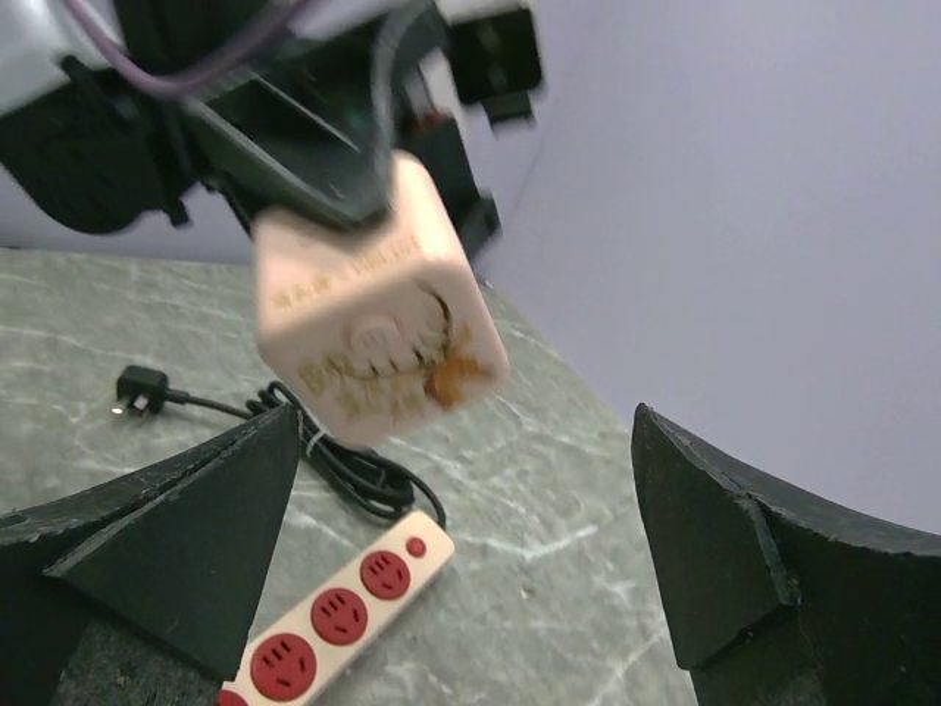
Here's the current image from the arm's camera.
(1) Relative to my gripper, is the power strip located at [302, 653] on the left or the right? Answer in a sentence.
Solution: Compared with the jaws, the power strip located at [302, 653] is off to the left.
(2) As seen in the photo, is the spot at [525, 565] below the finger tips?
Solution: Yes.
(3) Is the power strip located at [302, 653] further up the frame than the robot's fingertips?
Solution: No.
